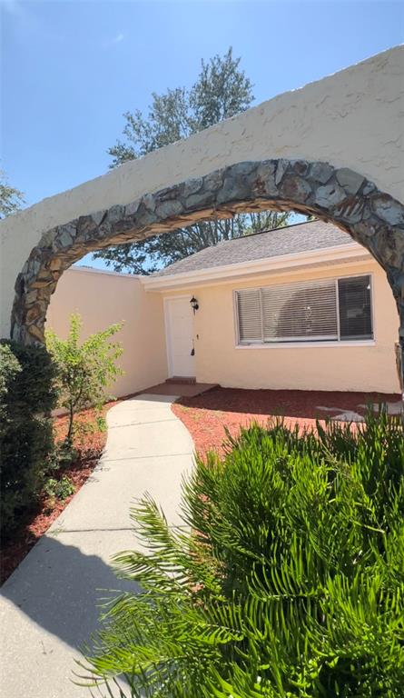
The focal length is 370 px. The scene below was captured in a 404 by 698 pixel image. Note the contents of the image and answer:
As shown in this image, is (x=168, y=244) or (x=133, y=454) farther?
(x=168, y=244)

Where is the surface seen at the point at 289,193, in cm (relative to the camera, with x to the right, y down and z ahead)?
(65, -117, 280)

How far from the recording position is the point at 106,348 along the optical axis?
5590 mm

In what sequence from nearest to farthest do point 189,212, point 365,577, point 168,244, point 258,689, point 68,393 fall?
point 258,689 < point 365,577 < point 189,212 < point 68,393 < point 168,244

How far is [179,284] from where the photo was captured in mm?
10344

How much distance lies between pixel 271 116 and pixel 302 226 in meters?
8.56

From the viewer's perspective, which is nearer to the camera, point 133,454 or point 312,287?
point 133,454

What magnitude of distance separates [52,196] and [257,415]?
17.1ft

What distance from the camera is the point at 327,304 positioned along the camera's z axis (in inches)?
336

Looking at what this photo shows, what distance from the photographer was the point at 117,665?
1203 millimetres

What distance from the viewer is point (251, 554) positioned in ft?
5.31

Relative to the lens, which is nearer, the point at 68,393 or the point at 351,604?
the point at 351,604

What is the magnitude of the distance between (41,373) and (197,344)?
7.02 metres

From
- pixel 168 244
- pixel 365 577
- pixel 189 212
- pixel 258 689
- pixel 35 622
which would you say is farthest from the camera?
pixel 168 244

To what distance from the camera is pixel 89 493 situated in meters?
4.42

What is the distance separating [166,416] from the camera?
764 centimetres

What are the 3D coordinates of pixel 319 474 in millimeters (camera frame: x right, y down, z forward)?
(576, 619, 1841)

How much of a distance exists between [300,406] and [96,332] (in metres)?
5.14

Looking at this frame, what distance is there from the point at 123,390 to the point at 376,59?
28.8 feet

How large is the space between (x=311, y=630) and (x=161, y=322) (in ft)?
34.7

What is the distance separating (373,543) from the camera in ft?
4.85

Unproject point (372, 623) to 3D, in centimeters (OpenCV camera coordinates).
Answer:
(47, 76, 103)

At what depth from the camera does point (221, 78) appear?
79.8 ft
